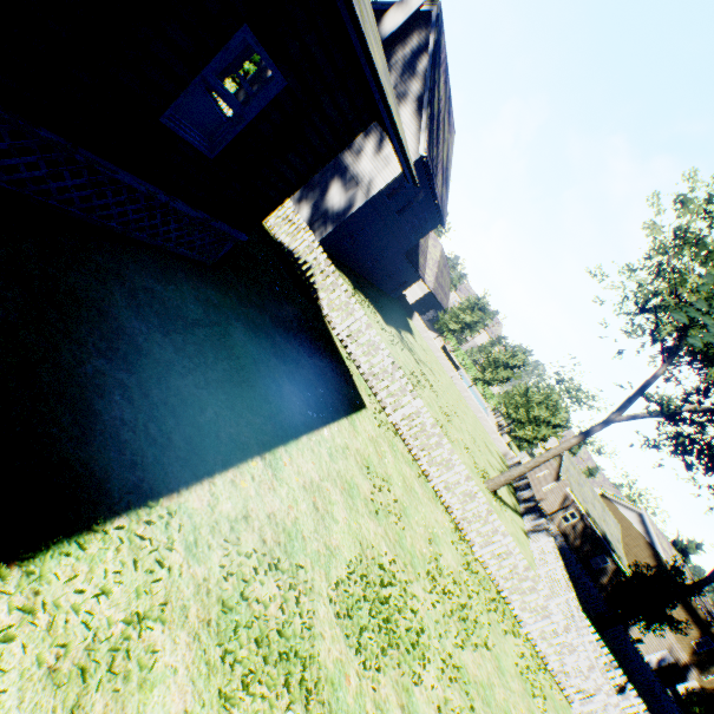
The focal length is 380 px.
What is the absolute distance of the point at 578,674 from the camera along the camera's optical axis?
39.4 feet

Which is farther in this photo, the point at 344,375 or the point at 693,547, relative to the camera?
the point at 693,547

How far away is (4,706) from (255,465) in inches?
135

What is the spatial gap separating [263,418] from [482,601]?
8.24m

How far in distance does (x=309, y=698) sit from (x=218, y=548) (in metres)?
1.92

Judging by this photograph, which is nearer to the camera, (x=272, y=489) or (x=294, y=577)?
(x=294, y=577)

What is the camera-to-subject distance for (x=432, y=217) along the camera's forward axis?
26.4m

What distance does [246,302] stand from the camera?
876cm

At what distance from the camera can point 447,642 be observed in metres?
7.33

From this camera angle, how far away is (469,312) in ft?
132

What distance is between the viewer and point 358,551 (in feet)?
21.6

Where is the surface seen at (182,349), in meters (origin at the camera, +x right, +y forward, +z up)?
(-2.70, 5.81, 0.11)

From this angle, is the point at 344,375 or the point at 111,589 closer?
the point at 111,589

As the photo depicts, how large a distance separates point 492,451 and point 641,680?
16.7 m

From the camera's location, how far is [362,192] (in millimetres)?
19689

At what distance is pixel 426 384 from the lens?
24.0 m

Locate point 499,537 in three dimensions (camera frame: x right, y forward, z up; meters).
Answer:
(4.39, 11.58, -5.56)

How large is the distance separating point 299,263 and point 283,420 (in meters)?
8.08

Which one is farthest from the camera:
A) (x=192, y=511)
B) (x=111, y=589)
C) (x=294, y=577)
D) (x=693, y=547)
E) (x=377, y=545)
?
(x=693, y=547)

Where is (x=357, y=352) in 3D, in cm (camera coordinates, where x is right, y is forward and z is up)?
(0, 1300, 16)

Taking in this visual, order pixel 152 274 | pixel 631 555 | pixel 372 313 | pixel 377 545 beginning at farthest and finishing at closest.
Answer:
pixel 631 555, pixel 372 313, pixel 377 545, pixel 152 274

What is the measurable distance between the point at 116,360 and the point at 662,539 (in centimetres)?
5629

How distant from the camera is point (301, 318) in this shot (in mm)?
11380
